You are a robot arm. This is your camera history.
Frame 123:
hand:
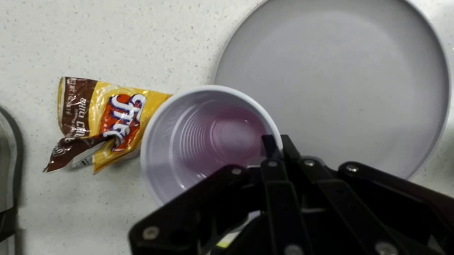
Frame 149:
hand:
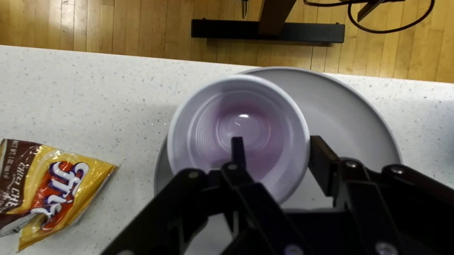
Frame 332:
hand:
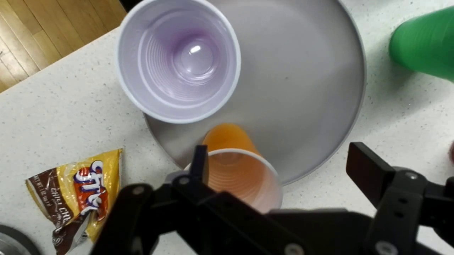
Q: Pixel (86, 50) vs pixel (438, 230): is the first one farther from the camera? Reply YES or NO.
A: YES.
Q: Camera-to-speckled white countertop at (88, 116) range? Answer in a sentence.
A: The distance between the lens and the speckled white countertop at (88, 116) is 32.2 cm.
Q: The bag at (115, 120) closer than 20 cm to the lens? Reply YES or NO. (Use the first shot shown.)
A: NO.
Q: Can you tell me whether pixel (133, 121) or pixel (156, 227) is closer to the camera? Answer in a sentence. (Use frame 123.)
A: The nearer to the camera, of pixel (133, 121) and pixel (156, 227), is pixel (156, 227).
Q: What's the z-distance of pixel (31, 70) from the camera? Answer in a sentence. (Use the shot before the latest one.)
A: Pixel (31, 70) sits 29.5 cm from the camera.
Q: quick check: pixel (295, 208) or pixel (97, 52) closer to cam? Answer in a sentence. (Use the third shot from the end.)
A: Weighing pixel (295, 208) against pixel (97, 52) for camera distance, the nearer is pixel (295, 208).
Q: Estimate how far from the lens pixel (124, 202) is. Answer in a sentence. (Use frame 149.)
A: Pixel (124, 202) is at a depth of 30.1 cm.
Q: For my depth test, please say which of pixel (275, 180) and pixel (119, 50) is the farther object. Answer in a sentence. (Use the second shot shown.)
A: Of the pair pixel (275, 180) and pixel (119, 50), the one farther out is pixel (119, 50).
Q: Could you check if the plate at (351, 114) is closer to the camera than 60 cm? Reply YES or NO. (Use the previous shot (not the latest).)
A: YES.
